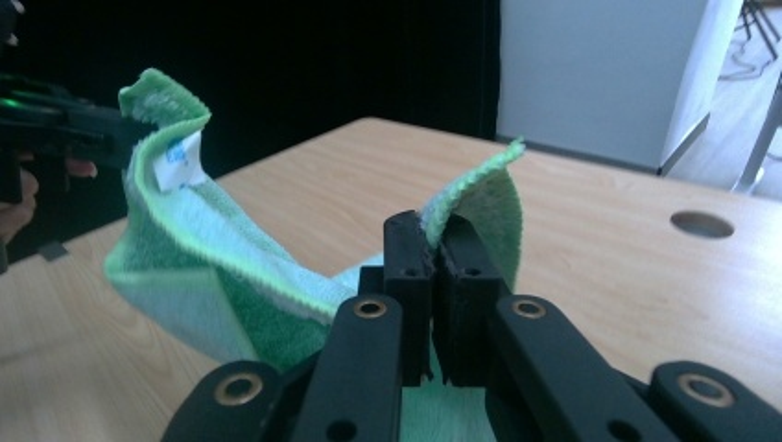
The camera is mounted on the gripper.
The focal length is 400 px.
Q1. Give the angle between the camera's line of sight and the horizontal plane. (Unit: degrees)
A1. Around 32°.

